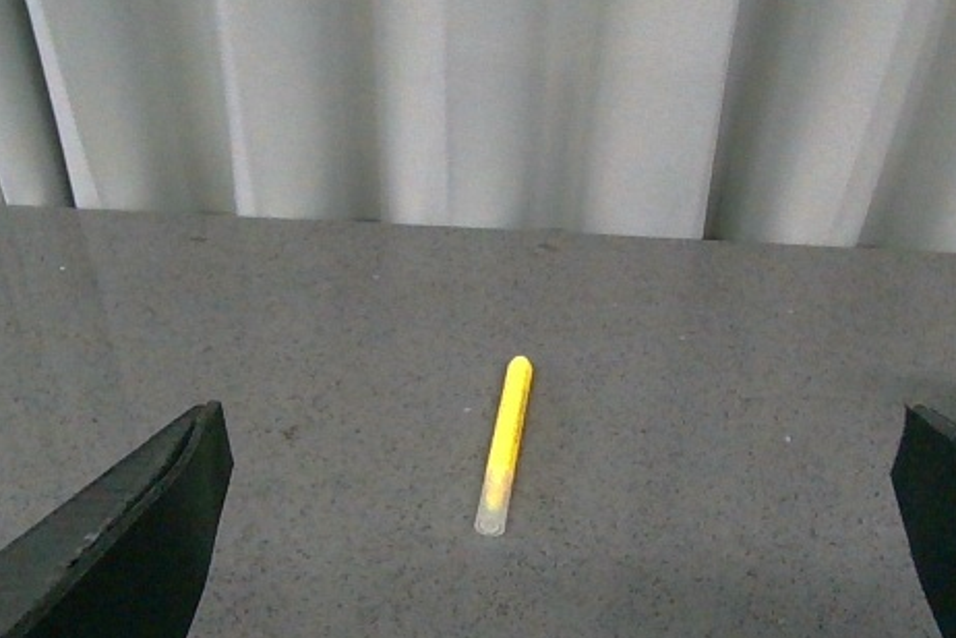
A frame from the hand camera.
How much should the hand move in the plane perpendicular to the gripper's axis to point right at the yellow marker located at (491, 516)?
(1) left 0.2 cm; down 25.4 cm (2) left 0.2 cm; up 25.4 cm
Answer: 1
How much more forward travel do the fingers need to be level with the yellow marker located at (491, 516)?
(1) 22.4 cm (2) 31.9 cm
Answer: 1
